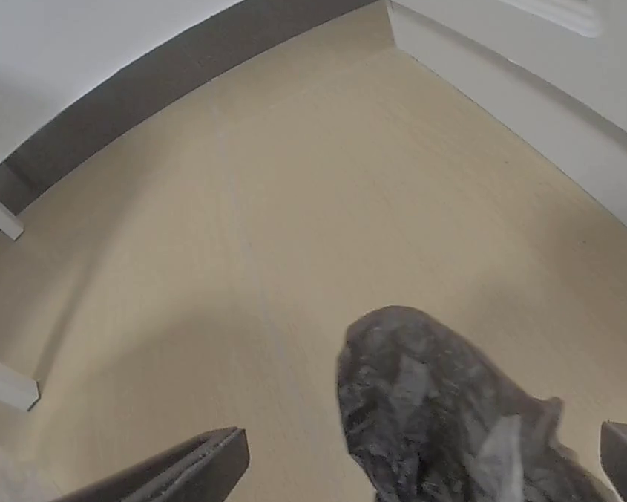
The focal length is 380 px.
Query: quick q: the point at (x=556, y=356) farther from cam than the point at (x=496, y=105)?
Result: No
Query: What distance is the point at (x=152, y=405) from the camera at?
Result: About 0.305 m
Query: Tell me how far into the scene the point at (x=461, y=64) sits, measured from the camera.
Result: About 0.338 m
